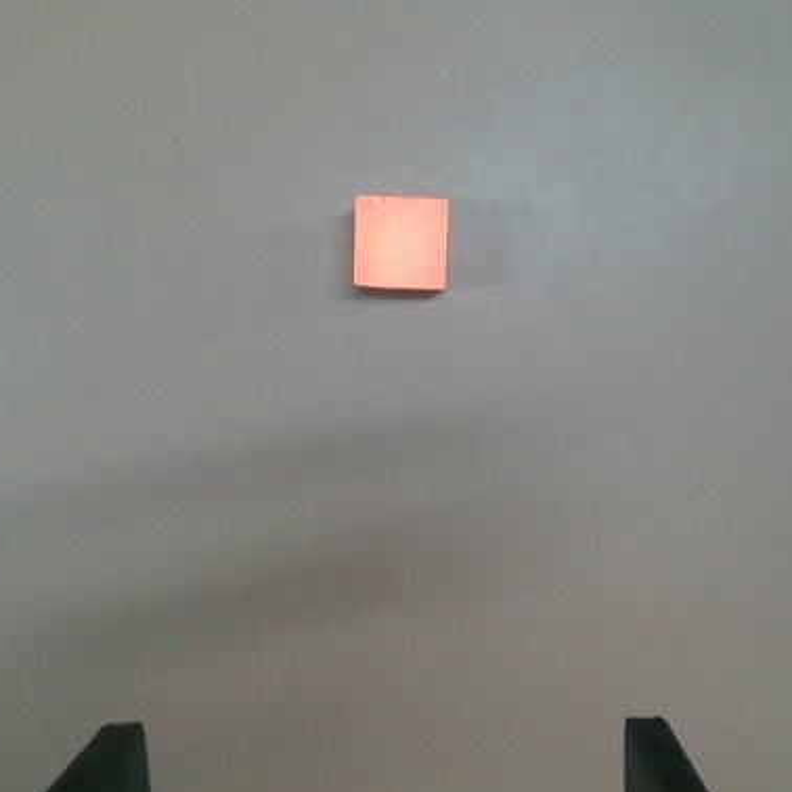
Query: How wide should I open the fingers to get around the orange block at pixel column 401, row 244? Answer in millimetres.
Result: About 67 mm
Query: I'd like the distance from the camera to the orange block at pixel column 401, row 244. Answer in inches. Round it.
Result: About 22 in
